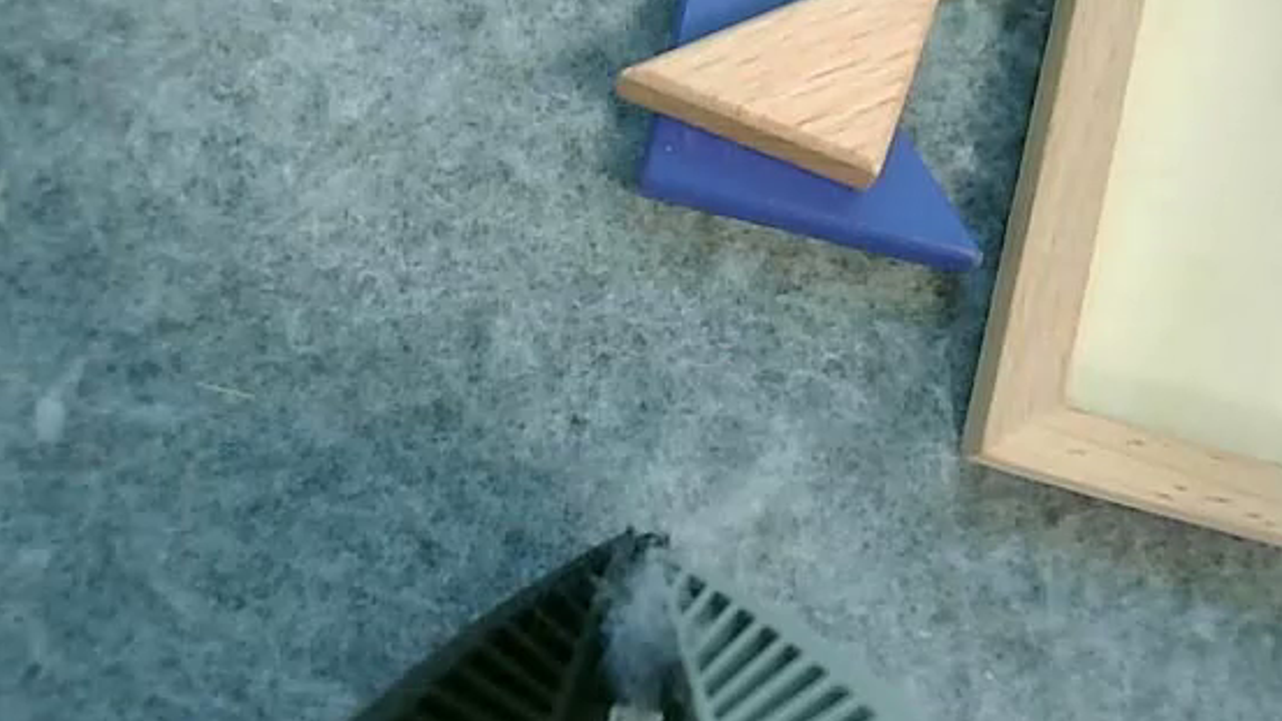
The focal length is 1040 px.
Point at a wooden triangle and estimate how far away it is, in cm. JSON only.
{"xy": [805, 70], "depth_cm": 13.2}
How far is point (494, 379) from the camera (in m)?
0.140
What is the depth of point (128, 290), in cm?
13.8
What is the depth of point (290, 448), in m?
0.137
